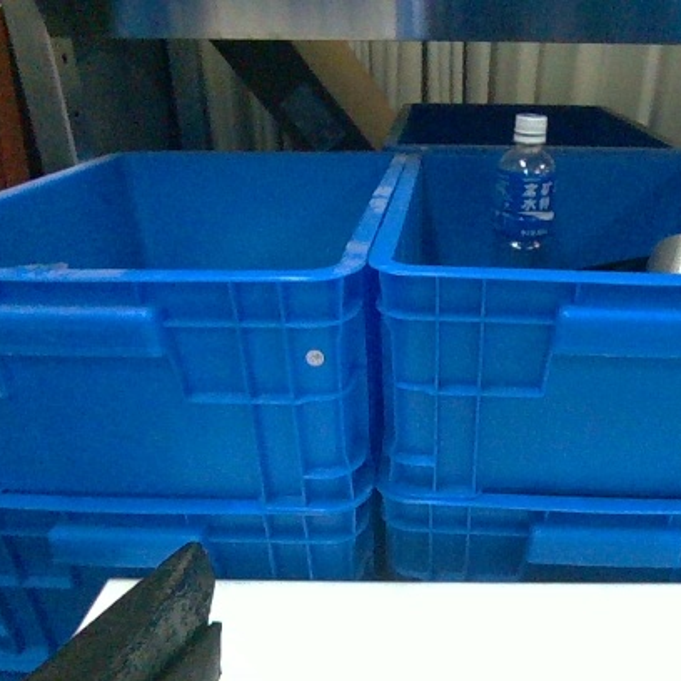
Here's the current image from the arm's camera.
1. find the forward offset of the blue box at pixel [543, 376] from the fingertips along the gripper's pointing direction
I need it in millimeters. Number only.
281
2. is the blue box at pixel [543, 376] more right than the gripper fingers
Yes.
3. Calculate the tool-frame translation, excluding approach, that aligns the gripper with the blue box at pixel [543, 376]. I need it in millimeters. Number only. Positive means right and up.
(58, -112)
